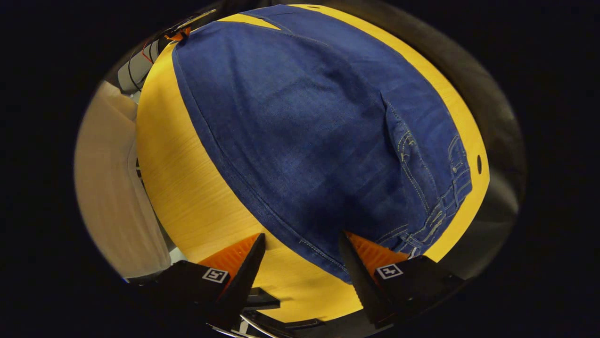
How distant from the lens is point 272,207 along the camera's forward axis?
125mm

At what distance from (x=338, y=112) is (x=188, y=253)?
266 mm

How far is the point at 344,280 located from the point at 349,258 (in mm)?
72

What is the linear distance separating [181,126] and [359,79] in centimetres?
21.4

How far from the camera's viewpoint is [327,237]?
0.126 m

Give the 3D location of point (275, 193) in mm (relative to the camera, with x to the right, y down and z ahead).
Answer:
(-20, 24, 126)

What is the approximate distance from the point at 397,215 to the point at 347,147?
0.093m

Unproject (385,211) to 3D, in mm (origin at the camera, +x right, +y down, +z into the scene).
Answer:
(84, 47, 126)

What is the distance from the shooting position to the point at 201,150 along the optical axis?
0.129m

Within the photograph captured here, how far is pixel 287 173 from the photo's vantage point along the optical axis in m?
0.128

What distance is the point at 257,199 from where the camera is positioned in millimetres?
125

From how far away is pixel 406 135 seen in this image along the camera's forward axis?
5.25 inches

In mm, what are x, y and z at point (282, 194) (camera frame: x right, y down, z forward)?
(-15, 25, 127)

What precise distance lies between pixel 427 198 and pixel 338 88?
16.9cm

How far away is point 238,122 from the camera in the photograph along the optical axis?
128 mm

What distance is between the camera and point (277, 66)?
5.27 inches

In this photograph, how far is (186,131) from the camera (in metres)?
0.128

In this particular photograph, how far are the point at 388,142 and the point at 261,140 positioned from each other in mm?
123
